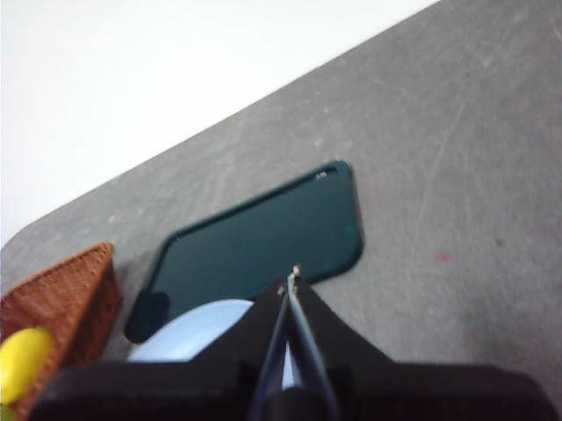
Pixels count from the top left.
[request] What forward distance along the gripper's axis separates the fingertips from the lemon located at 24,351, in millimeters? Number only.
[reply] 211
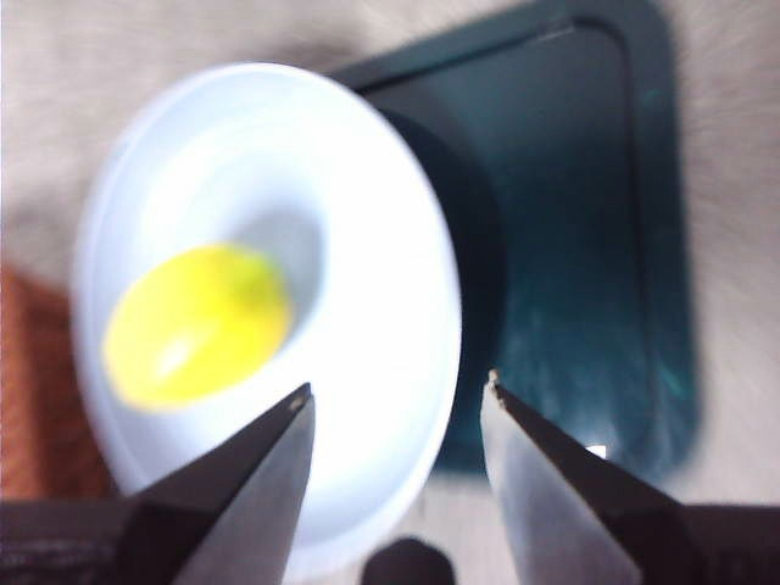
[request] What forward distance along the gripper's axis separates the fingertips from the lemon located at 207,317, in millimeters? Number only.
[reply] 70
